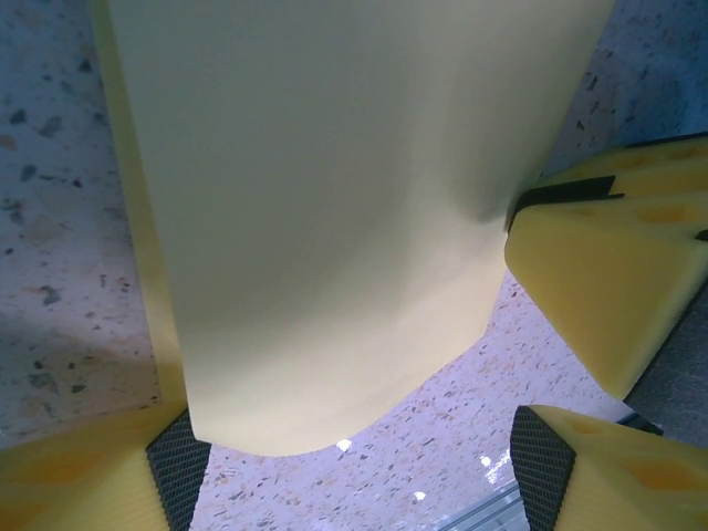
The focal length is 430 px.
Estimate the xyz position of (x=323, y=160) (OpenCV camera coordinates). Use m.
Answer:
(-0.005, -0.018, 0.073)

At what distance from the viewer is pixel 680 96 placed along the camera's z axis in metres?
0.123

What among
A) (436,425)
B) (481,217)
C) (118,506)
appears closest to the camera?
(118,506)

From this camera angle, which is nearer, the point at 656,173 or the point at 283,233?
the point at 283,233

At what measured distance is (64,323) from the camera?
70 millimetres

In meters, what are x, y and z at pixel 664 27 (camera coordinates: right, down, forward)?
(0.075, -0.057, 0.103)

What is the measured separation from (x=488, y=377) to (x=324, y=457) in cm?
7.0

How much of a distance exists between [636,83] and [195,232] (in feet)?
0.374

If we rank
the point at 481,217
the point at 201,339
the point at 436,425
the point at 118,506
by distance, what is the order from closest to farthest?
the point at 118,506, the point at 201,339, the point at 481,217, the point at 436,425

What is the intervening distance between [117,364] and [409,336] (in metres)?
0.070

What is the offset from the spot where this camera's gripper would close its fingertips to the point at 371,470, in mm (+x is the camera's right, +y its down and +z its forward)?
(5, 42, 66)

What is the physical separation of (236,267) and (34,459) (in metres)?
0.042

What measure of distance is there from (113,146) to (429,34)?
52 mm

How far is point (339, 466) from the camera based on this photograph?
145 mm

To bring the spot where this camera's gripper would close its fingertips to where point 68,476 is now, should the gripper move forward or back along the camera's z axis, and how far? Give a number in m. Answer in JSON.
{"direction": "back", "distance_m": 0.031}

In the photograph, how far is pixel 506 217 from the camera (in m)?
0.109

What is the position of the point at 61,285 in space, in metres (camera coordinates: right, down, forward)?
(-0.045, 0.003, 0.066)

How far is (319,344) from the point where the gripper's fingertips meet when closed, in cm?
1.9

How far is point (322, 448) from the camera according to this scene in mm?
133

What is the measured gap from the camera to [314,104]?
6.7cm

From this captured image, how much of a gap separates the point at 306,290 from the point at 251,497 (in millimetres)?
79

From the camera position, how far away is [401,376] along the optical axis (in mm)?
128

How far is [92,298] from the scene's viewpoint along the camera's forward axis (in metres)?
0.070

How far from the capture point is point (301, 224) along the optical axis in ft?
0.256

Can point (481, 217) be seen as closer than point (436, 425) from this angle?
Yes

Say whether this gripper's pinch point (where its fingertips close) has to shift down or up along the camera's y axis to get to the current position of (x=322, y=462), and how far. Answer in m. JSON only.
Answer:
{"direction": "down", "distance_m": 0.029}

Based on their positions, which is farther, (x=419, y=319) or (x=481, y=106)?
(x=419, y=319)
